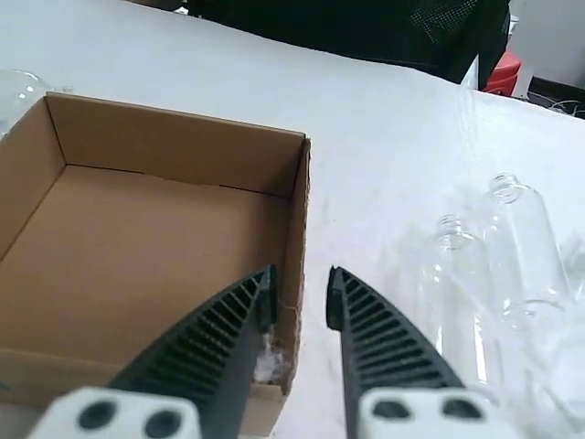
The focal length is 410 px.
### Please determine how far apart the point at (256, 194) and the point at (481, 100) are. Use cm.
about 27.7 centimetres

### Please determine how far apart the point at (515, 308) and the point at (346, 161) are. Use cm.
about 15.4 centimetres

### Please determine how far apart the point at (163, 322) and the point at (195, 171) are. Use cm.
about 10.5 centimetres

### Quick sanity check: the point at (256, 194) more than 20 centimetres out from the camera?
yes

